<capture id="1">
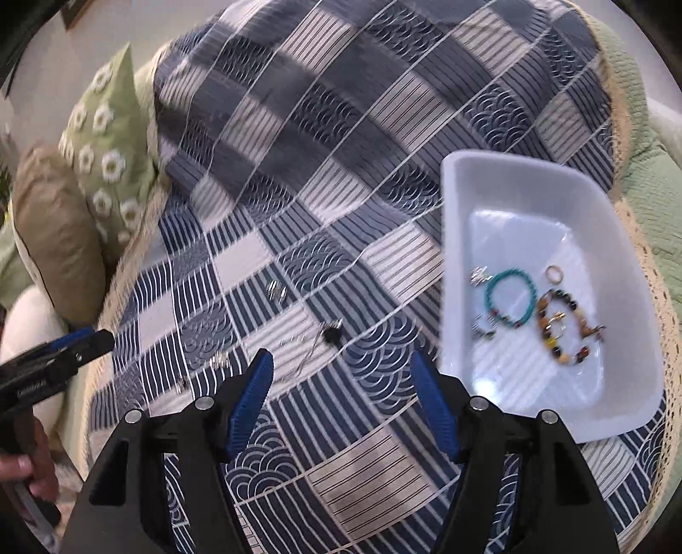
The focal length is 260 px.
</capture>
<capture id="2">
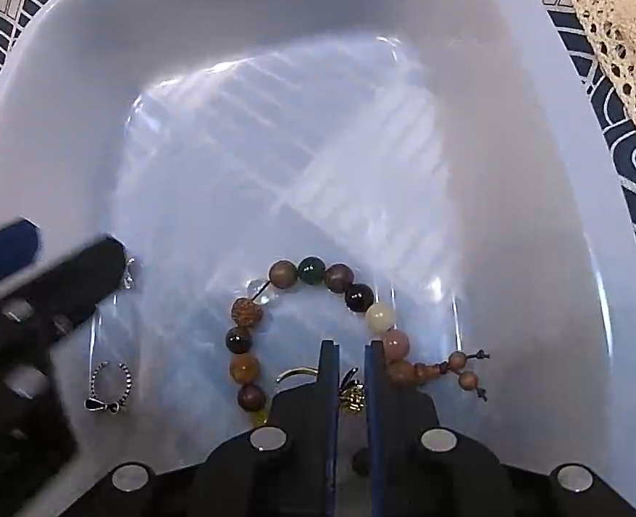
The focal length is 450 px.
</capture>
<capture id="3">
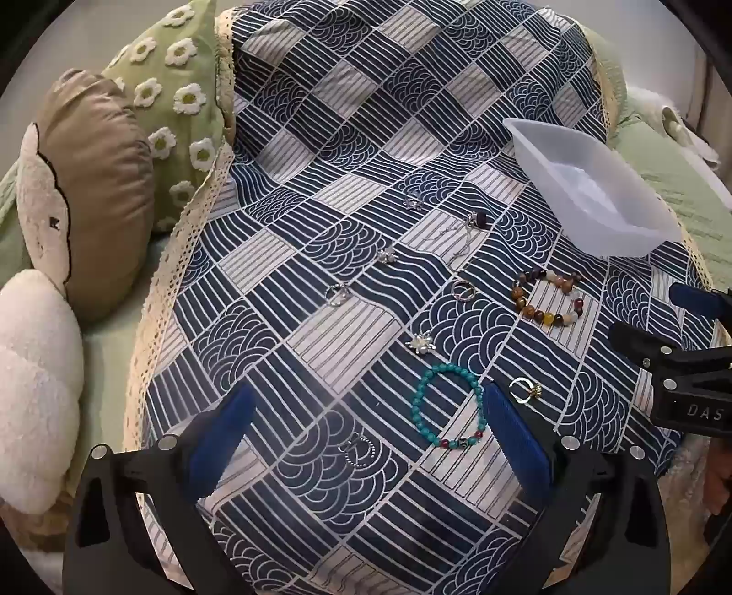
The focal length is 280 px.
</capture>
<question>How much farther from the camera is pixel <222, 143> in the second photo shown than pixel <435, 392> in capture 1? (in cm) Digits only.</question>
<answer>10.7</answer>
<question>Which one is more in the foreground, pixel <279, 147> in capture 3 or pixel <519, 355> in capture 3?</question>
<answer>pixel <519, 355> in capture 3</answer>
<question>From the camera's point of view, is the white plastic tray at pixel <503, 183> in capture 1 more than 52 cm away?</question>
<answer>No</answer>
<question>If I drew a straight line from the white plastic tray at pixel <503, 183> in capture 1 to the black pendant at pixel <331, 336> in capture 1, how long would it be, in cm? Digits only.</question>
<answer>25.5</answer>
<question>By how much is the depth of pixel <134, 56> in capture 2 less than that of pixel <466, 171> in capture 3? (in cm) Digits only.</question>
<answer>15.1</answer>
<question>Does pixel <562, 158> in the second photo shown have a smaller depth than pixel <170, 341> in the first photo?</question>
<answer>Yes</answer>
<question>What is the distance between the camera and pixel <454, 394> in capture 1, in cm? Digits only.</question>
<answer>7.8</answer>
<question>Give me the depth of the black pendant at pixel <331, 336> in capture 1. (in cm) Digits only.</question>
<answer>22.8</answer>
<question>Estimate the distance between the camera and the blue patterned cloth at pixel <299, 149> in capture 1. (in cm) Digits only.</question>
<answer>30.5</answer>
